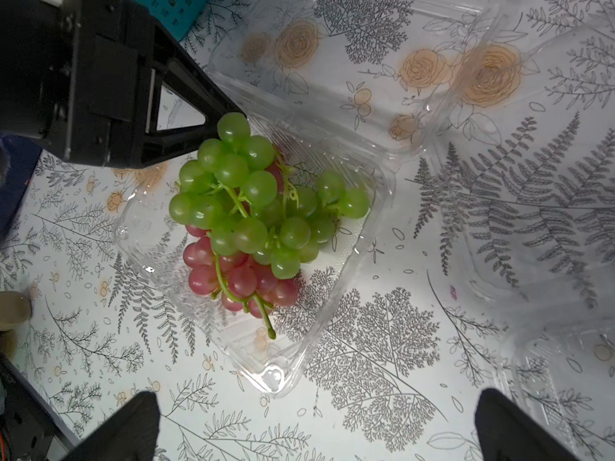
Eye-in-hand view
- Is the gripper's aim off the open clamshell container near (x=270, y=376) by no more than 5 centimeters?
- no
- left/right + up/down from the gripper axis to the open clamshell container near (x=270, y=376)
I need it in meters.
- 0.031 meters left; 0.110 meters down
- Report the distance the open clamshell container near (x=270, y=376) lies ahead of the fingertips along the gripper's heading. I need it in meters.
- ~0.101 meters
